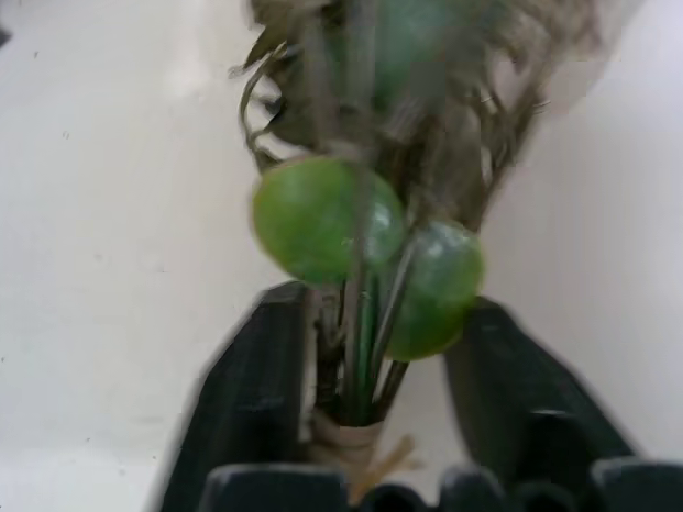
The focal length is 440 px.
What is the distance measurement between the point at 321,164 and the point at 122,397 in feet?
0.28

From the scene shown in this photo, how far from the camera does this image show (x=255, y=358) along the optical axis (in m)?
0.07

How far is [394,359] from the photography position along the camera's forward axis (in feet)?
0.29

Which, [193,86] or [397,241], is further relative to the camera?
[193,86]

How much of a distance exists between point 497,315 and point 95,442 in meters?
0.11

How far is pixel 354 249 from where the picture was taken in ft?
0.26

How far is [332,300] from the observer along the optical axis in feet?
0.28

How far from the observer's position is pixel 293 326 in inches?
3.11

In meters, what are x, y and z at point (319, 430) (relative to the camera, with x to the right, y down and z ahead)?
(-0.004, 0.035, 0.087)

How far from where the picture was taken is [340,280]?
0.268 ft

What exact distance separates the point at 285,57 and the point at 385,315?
2.26 inches

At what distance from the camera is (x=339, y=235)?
0.08 meters

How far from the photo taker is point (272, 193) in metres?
0.08

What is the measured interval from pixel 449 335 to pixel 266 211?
4.3 cm

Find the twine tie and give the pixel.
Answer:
[345,442]

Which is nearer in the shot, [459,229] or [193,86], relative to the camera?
[459,229]

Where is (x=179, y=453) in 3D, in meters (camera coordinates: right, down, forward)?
(-0.023, 0.029, 0.062)

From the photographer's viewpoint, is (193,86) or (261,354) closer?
(261,354)
